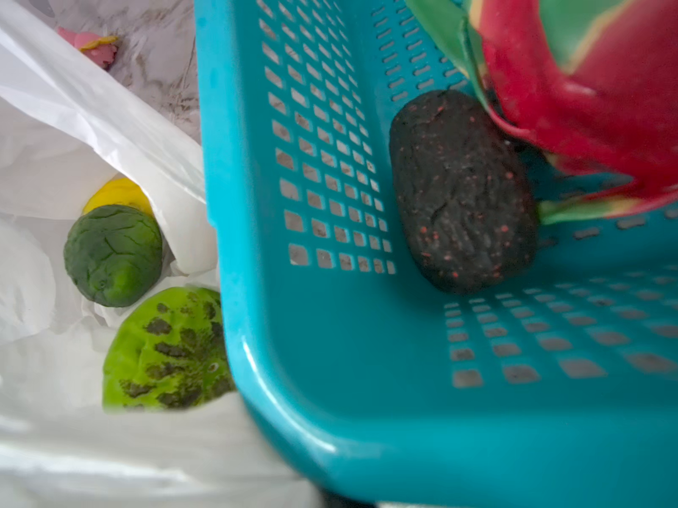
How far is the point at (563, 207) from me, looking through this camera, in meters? 0.105
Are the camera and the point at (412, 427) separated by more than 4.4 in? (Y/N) N
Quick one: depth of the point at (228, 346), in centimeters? 6.9
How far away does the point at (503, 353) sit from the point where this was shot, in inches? 2.9
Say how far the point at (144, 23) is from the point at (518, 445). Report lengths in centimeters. 44.5
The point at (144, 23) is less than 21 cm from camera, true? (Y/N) N
